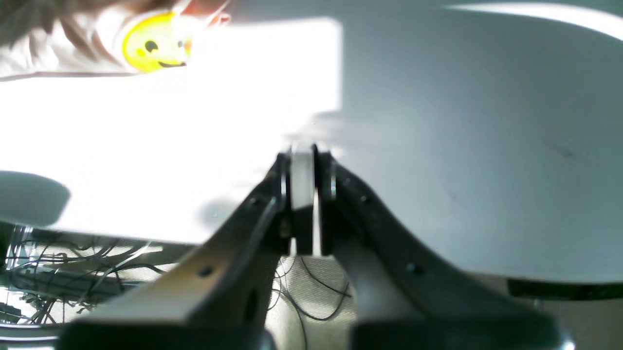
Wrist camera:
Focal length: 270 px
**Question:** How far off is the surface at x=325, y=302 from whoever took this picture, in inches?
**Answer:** 32.2 in

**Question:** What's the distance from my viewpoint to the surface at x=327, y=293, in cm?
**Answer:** 82.6 cm

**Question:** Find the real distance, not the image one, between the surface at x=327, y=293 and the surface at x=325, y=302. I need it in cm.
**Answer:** 2.7 cm

